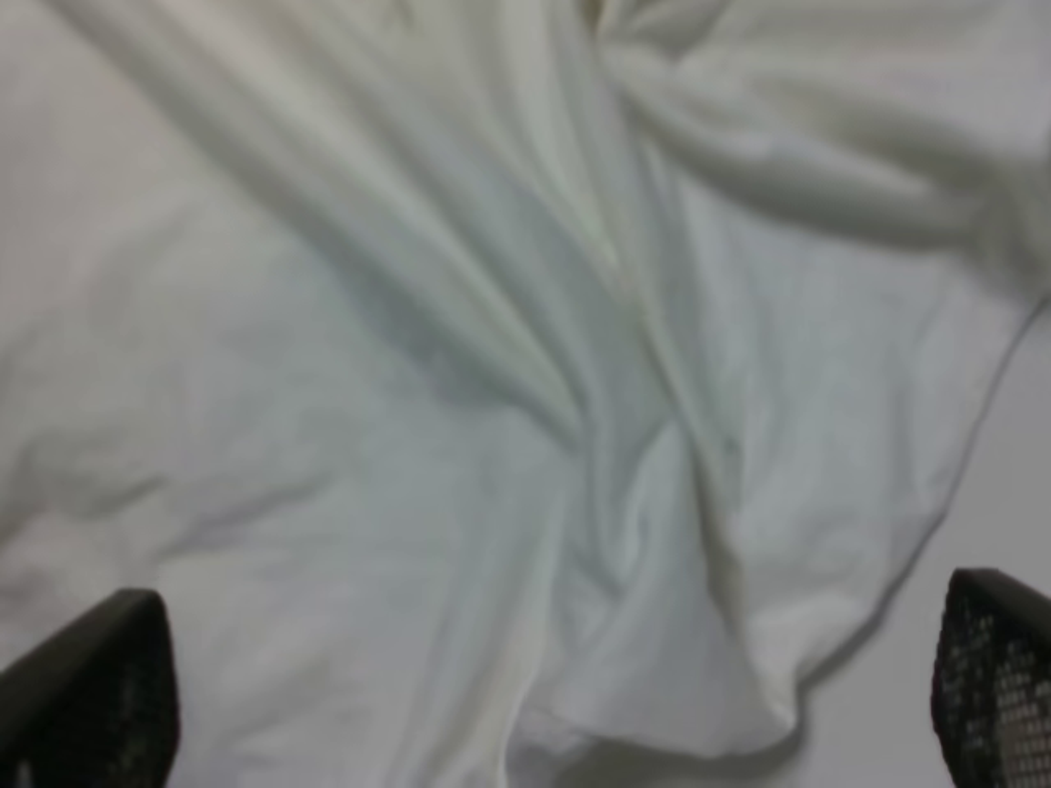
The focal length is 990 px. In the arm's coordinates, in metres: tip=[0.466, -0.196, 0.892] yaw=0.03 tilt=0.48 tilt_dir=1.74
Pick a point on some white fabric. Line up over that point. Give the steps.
White fabric: pixel (516, 361)
Where the gripper would land: (578, 555)
Gap right in the image ≈ -0.017 m
Gap up in the image ≈ 0.054 m
Image right, in the arm's axes = (cos(yaw), sin(yaw)) = (cos(0.03), sin(0.03)) = (1.000, 0.030)
Image up, in the arm's axes = (-sin(yaw), cos(yaw)) = (-0.030, 1.000)
Move = gap right × image right + gap up × image up = -0.017 × (1.000, 0.030) + 0.054 × (-0.030, 1.000) = (-0.019, 0.053) m
Goal = tip + move = (0.466, -0.196) + (-0.019, 0.053) = (0.447, -0.143) m
Length of the move = √((-0.019)² + 0.053²) = 0.056 m
Lined up already (within 0.02 m)? 0.056 ≥ 0.02, so no
